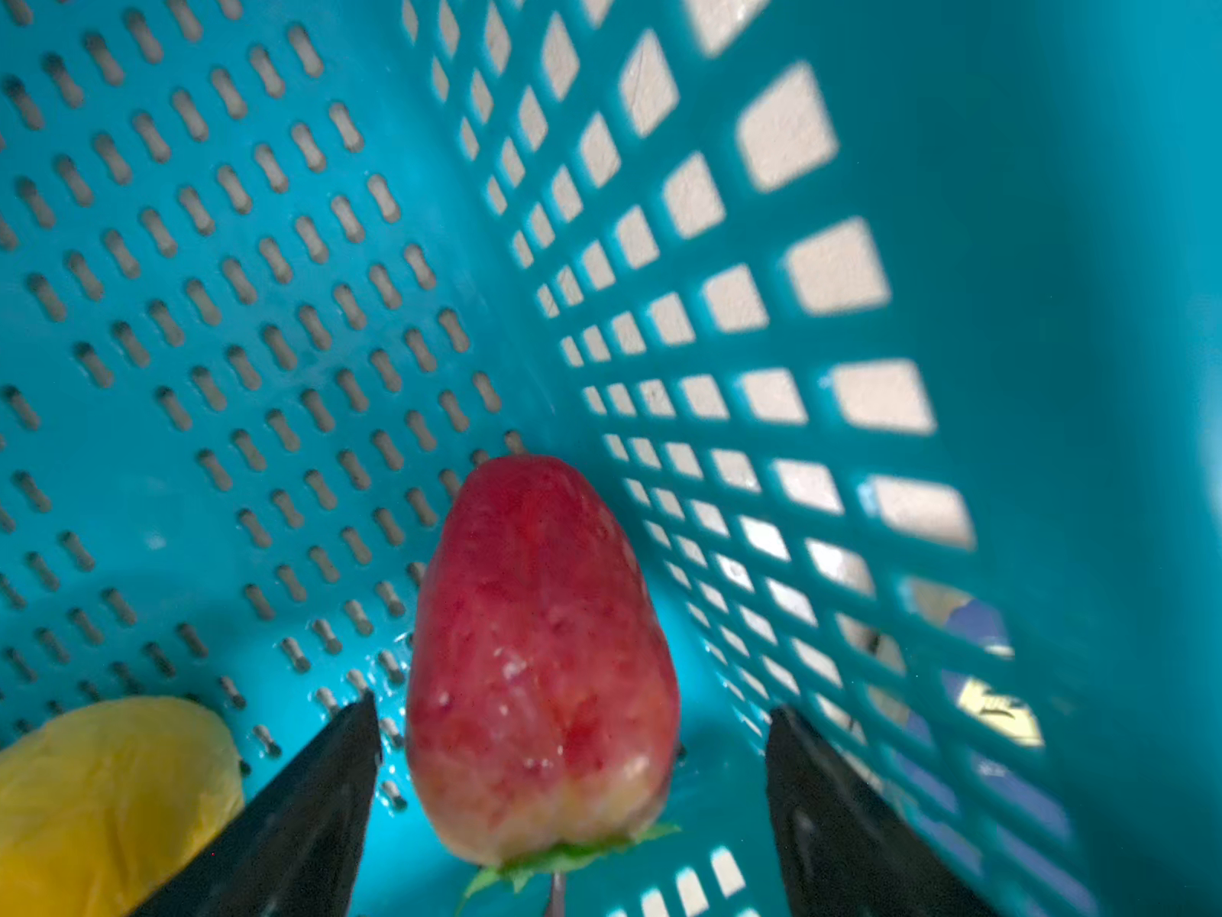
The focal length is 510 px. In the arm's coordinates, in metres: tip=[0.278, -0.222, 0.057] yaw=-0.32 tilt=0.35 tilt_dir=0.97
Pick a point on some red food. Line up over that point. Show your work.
Red food: at (541, 698)
Spot straight below the gripper: (567, 739)
Error right in the image ≈ -0.005 m
Error up in the image ≈ 0.012 m
Image right, in the arm's axes = (cos(yaw), sin(yaw)) = (cos(-0.32), sin(-0.32)) = (0.949, -0.315)
Image up, in the arm's axes = (-sin(yaw), cos(yaw)) = (0.315, 0.949)
Move = error right × image right + error up × image up = -0.005 × (0.949, -0.315) + 0.012 × (0.315, 0.949) = (-0.001, 0.013) m
Target = tip + move = (0.278, -0.222) + (-0.001, 0.013) = (0.277, -0.209) m
Distance to move = √((-0.001)² + 0.013²) = 0.013 m
Lined up already (within 0.02 m)? 0.013 < 0.02, so yes
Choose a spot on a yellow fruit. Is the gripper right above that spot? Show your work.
Yellow fruit: at (77, 819)
Spot straight below the gripper: (567, 739)
Error right in the image ≈ -0.087 m
Error up in the image ≈ -0.012 m
Image right, in the arm's axes = (cos(yaw), sin(yaw)) = (cos(-0.32), sin(-0.32)) = (0.949, -0.315)
Image up, in the arm's axes = (-sin(yaw), cos(yaw)) = (0.315, 0.949)
Move = error right × image right + error up × image up = -0.087 × (0.949, -0.315) + (-0.012) × (0.315, 0.949) = (-0.086, 0.016) m
Target = tip + move = (0.278, -0.222) + (-0.086, 0.016) = (0.192, -0.206) m
Distance to move = √((-0.086)² + 0.016²) = 0.087 m
Lined up (within 0.02 m)? 0.087 ≥ 0.02, so no
